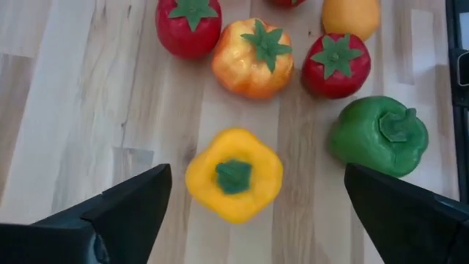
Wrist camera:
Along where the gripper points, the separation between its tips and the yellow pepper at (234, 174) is 2.4 inches.
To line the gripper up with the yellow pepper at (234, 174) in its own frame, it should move 0.5 inches left and 1.3 inches down.
